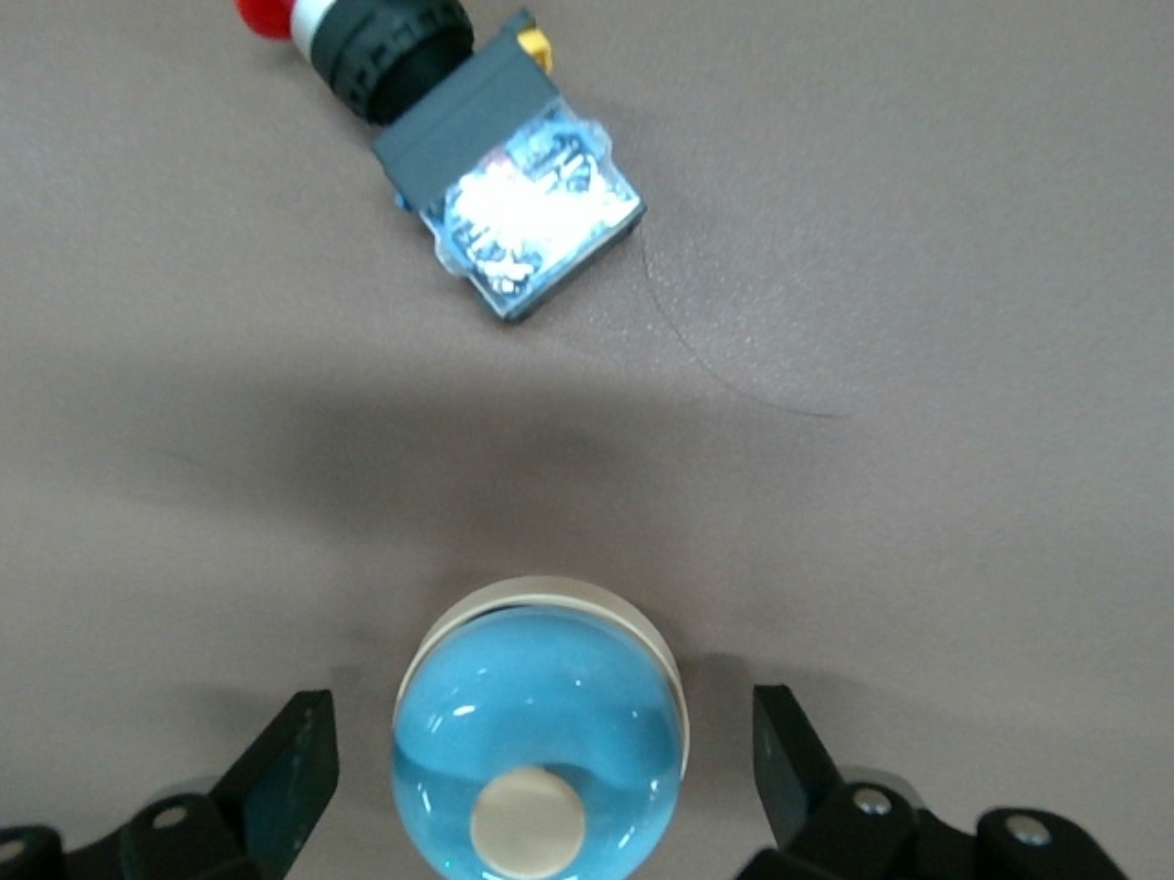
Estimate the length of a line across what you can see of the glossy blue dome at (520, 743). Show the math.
Physical span ≈ 5.4 cm
Opposite edges: (395, 743), (681, 743)
Span in pixels = 681 - 395 = 286 px
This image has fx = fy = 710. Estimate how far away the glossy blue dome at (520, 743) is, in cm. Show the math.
Distance = focal length · physical span / span in pixels = 710 · 5.4 / 286 = 13.4 cm
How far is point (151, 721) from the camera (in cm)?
16.2
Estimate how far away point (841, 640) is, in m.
0.160
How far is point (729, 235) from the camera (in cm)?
15.1
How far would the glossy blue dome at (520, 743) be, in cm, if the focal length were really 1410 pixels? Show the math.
Distance = focal length · physical span / span in pixels = 1410 · 5.4 / 286 = 26.6 cm
